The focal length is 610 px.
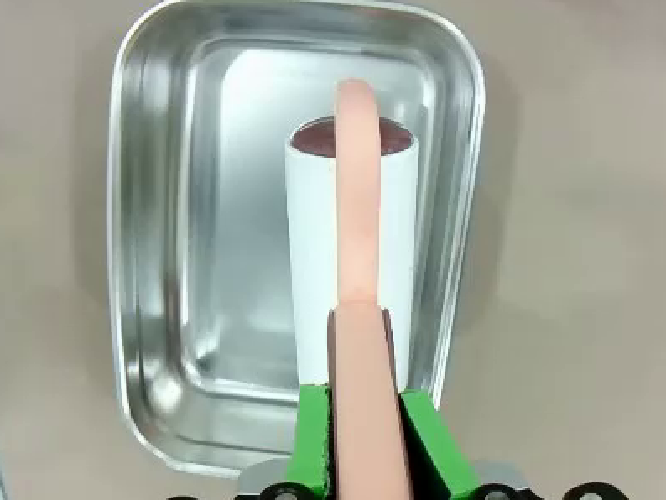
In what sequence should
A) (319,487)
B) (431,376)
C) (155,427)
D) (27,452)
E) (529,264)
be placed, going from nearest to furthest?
(319,487) < (431,376) < (155,427) < (529,264) < (27,452)

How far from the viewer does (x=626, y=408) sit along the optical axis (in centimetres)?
27.9

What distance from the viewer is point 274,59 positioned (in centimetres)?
24.6

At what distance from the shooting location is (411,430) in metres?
0.133

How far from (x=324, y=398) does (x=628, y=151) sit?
18.6cm

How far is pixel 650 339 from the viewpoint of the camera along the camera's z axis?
269 mm

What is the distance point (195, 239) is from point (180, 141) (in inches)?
1.74

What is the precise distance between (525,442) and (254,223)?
173 millimetres

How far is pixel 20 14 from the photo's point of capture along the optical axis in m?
0.249

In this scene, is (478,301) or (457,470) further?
(478,301)

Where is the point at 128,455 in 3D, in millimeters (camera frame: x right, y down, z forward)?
(-113, 110, 307)

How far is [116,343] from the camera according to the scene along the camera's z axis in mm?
223

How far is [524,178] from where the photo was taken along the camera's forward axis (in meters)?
0.254

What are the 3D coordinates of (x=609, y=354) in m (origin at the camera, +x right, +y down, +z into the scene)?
(0.135, 0.051, 0.272)

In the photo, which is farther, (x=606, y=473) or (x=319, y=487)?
(x=606, y=473)

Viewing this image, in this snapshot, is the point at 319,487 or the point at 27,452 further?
the point at 27,452

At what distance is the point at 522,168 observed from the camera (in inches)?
9.94

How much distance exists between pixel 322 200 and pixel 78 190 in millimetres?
145

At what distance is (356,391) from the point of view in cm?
13.9

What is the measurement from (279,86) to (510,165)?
104 millimetres

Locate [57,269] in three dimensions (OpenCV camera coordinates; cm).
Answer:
(-13.6, 0.8, 28.0)

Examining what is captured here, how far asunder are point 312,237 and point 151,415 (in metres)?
0.116

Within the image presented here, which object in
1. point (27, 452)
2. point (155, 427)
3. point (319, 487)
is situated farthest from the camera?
point (27, 452)
